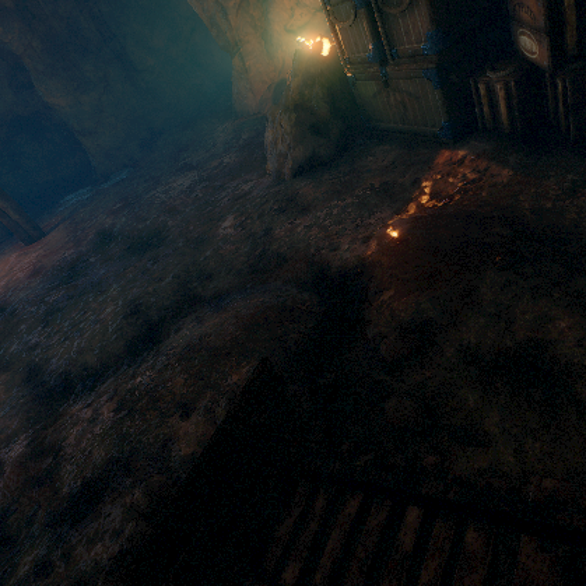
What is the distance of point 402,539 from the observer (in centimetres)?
204

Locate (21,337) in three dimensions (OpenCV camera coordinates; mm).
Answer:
(-4025, 714, 7069)

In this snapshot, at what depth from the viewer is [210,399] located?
3506mm

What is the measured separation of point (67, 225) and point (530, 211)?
11.4m

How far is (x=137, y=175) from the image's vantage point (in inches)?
523

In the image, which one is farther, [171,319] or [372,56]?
[372,56]

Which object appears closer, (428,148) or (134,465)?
(134,465)

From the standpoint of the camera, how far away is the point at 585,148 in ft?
13.2

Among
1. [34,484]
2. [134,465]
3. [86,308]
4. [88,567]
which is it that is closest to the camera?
[88,567]

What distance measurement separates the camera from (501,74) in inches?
179

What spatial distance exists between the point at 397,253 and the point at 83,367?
3.82 m

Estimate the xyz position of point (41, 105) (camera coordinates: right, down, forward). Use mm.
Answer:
(-7984, -5888, 16060)

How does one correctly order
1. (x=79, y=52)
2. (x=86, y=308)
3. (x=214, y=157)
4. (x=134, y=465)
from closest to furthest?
(x=134, y=465)
(x=86, y=308)
(x=214, y=157)
(x=79, y=52)

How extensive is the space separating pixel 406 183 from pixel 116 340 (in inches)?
148

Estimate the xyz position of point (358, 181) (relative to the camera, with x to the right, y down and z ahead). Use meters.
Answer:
(0.85, -1.37, 5.76)

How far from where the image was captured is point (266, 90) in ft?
36.7

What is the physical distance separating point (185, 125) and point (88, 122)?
2801mm

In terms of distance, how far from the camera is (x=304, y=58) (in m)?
7.29

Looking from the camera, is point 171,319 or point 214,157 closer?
point 171,319

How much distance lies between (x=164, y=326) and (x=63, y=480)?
6.40 ft

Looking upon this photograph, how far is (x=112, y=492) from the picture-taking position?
10.5 feet

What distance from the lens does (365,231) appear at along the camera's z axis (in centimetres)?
463

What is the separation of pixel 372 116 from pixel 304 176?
1.35 m
